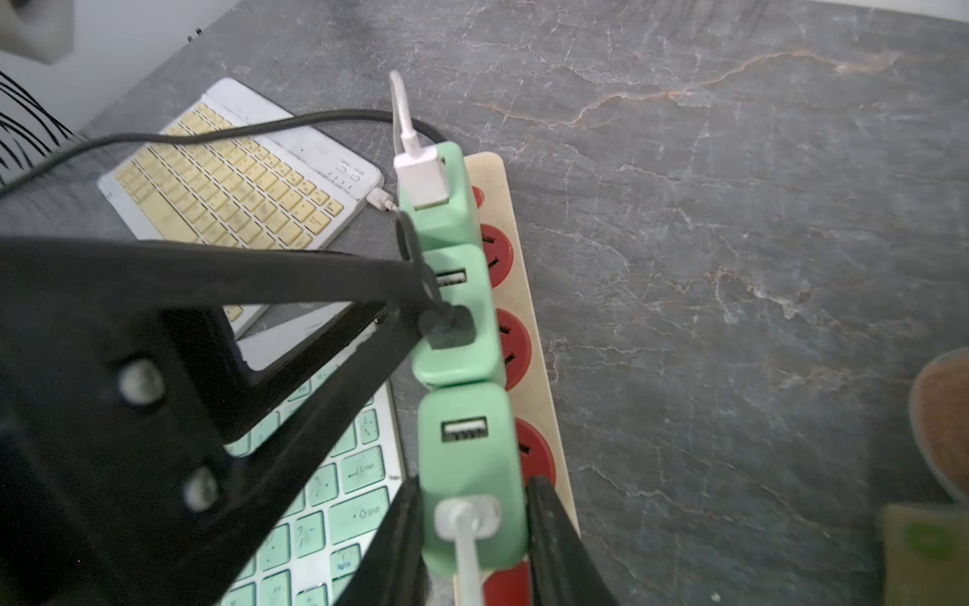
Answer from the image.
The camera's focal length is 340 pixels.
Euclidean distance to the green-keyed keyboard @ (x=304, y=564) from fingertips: 4.3 inches
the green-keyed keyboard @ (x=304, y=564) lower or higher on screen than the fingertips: Lower
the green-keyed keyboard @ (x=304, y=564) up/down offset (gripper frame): Down by 3.0 inches
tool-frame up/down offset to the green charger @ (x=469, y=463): Up by 0.6 inches
